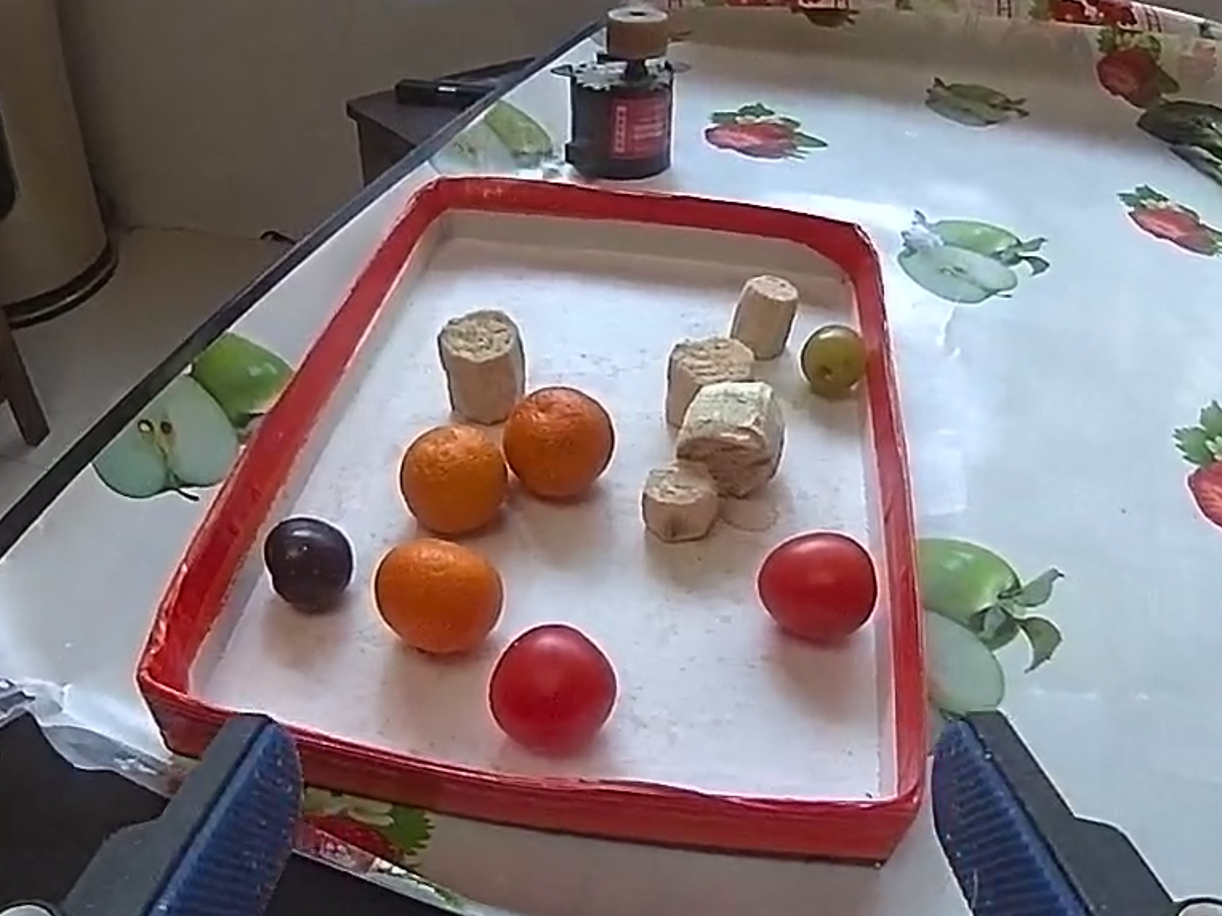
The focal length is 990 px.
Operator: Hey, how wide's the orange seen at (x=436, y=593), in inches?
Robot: 1.4 in.
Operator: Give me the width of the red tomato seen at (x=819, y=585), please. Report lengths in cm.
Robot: 3.5 cm.
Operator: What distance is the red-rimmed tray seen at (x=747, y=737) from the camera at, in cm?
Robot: 26.4 cm.
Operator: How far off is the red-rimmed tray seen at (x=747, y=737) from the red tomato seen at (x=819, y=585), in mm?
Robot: 48 mm.
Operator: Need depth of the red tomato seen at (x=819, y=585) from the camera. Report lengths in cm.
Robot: 27.8 cm.
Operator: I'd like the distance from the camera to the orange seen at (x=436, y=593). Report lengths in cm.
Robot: 26.3 cm.
